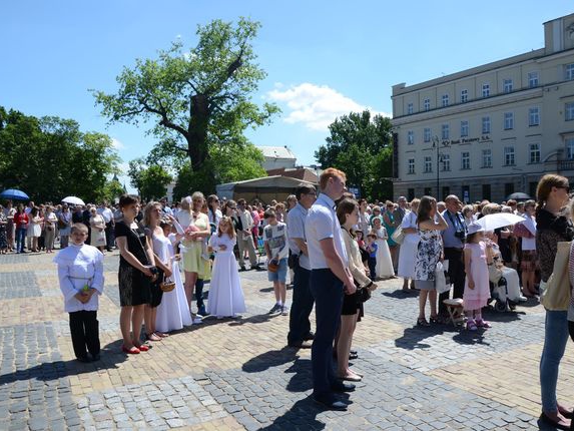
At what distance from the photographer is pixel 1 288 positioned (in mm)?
11717

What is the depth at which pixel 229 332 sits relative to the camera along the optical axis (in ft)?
24.1

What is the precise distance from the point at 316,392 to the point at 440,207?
20.4ft

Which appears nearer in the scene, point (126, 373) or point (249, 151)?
point (126, 373)

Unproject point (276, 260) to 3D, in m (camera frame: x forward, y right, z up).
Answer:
(8.30, -0.17, -0.76)

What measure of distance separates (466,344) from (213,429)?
386 cm

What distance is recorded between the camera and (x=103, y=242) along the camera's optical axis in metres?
19.4

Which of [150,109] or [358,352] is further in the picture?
[150,109]

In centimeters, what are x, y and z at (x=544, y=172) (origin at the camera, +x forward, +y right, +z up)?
(5148, 2669, 442)

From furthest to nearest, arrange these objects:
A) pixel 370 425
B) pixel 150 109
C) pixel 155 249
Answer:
1. pixel 150 109
2. pixel 155 249
3. pixel 370 425

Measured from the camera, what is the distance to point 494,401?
461cm

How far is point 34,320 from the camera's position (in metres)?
8.37

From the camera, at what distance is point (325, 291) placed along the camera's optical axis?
4.50 metres

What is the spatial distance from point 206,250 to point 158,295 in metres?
1.63

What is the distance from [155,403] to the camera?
4.63 meters

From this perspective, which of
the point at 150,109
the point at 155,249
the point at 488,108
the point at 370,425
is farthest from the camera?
the point at 488,108

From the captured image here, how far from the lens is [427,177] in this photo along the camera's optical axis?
64.0m

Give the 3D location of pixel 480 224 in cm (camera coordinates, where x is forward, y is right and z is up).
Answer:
(744, 291, -13)

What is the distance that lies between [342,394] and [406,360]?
53.9 inches

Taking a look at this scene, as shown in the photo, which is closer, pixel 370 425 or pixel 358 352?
pixel 370 425

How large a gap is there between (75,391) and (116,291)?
6591 mm

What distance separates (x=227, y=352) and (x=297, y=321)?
3.24 ft

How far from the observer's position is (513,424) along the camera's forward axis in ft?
13.6
